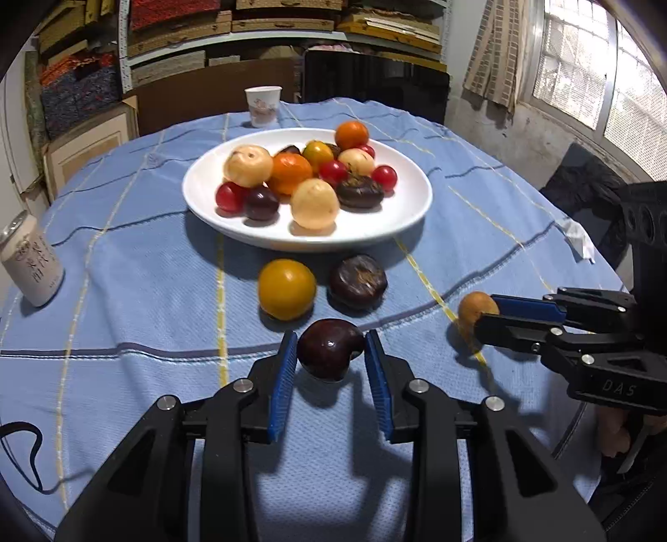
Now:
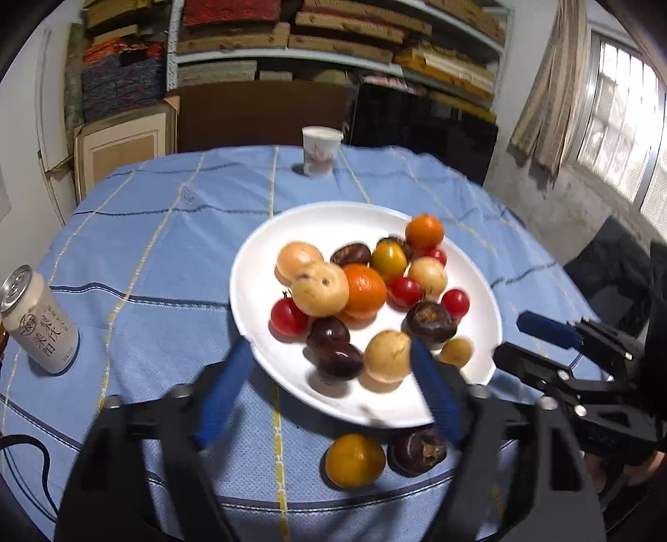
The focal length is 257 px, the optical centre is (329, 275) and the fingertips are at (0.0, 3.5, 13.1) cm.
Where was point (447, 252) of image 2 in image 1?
[375, 148]
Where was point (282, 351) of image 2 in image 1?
[225, 221]
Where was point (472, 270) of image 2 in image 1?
[403, 159]
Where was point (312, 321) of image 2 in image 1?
[248, 193]
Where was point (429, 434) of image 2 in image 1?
[363, 263]
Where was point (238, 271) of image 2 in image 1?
[189, 179]
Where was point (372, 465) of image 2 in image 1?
[302, 285]
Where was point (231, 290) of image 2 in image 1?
[184, 191]
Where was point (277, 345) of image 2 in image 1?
[222, 218]
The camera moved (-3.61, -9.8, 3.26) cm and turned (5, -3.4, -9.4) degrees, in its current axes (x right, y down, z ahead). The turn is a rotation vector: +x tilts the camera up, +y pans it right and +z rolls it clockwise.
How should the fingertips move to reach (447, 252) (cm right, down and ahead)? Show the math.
Match in image 1: (375, 148)
Lens distortion: too large to triangulate
Estimated depth ≈ 28.7 cm
Right of the camera ≈ 14.2 cm
Down from the camera ≈ -2.7 cm
Offset = (right, down, depth) - fingertips = (14.2, -2.7, 28.7) - (0.0, 3.5, 13.1) = (14.2, -6.2, 15.6) cm
If I closed now, would that point be between the fingertips? no
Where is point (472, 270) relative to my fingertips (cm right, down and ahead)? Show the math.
Match in image 1: (403, 159)
Lens distortion: too large to triangulate
Estimated depth ≈ 26.3 cm
Right of the camera ≈ 16.4 cm
Down from the camera ≈ -0.5 cm
Offset = (right, down, depth) - fingertips = (16.4, -0.5, 26.3) - (0.0, 3.5, 13.1) = (16.4, -4.0, 13.2) cm
If I closed now, would that point be between the fingertips? no
